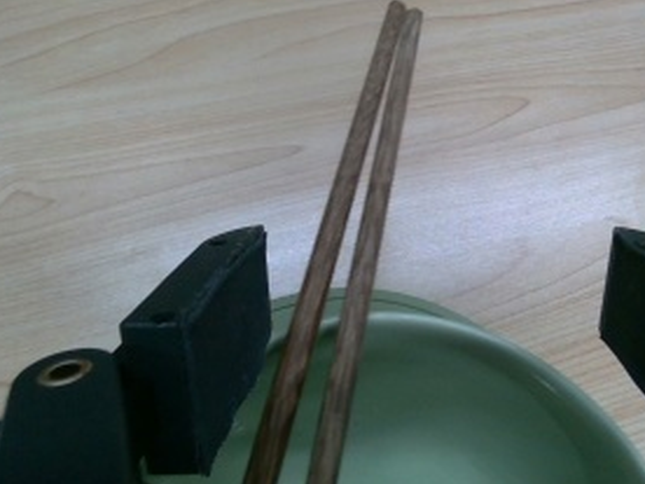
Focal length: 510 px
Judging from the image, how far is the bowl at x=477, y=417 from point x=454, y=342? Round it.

3cm

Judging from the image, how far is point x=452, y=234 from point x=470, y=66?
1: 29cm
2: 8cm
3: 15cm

2: 8cm

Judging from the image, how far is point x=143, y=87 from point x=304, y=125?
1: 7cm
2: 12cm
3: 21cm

1: 7cm

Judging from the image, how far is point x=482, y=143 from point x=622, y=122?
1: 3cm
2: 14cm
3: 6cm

3: 6cm

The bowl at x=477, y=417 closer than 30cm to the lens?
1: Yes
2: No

1: Yes

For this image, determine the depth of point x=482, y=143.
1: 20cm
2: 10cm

1: 20cm

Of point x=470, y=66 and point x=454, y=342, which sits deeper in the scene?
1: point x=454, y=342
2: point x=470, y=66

2: point x=470, y=66

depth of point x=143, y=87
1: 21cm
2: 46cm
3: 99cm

1: 21cm

